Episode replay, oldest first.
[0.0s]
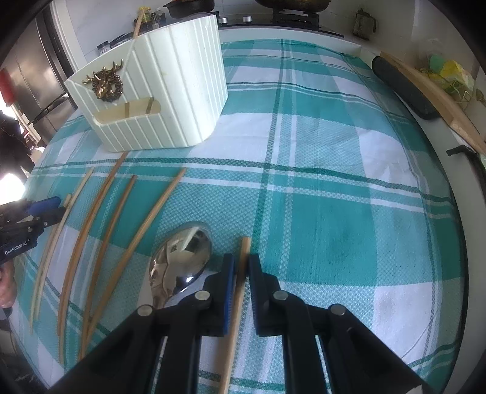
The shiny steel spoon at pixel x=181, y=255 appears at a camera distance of 11.9 centimetres.
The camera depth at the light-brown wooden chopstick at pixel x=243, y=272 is 11.7 centimetres.
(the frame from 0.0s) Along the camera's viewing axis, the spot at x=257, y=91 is 22.3 centimetres out.
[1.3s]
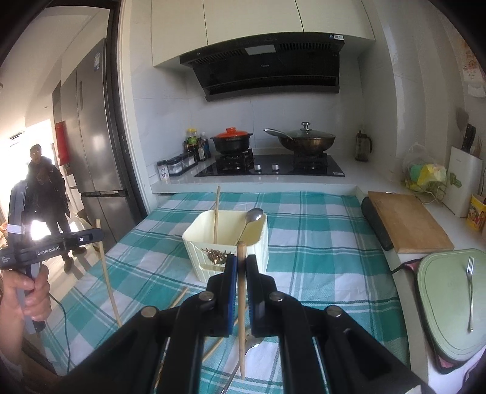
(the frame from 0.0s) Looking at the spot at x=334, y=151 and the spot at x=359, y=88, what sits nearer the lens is the spot at x=334, y=151.
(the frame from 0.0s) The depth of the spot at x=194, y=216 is 14.5 centimetres.
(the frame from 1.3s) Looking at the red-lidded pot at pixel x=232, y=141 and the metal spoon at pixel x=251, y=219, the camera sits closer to the metal spoon.
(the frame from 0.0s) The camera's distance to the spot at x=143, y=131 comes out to 16.2 centimetres.
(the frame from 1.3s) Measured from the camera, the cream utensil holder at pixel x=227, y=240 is 43.1 centimetres away.
